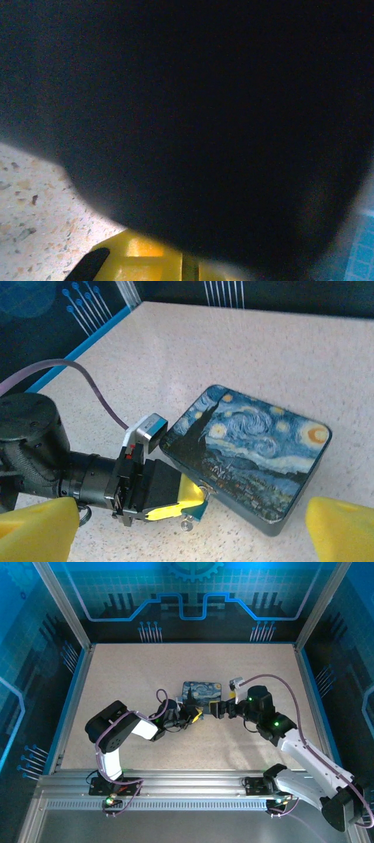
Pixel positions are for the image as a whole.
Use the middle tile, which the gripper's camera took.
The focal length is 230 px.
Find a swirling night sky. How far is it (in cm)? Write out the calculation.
Position in the image: (256, 450)
Opposite edges: (189, 408), (316, 456)
Span in the image = sqrt((316 - 189)^2 + (456 - 408)^2) = 136 px
Real span ≈ 16.9 cm
Distance from the camera = focal length * real span / span in the image = 230 * 16.9 / 136 = 28.6 cm
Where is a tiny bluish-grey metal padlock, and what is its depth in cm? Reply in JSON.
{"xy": [197, 511], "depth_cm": 25.8}
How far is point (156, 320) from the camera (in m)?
0.680
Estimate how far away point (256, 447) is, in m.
0.264
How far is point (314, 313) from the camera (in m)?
0.510
